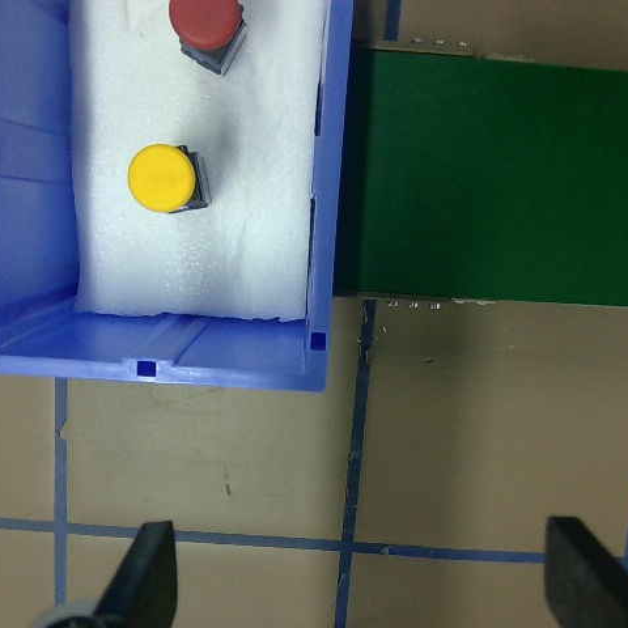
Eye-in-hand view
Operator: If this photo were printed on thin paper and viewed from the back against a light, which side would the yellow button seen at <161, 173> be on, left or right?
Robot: right
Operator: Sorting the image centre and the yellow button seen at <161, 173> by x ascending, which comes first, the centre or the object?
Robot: the object
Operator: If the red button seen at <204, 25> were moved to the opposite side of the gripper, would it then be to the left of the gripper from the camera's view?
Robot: no
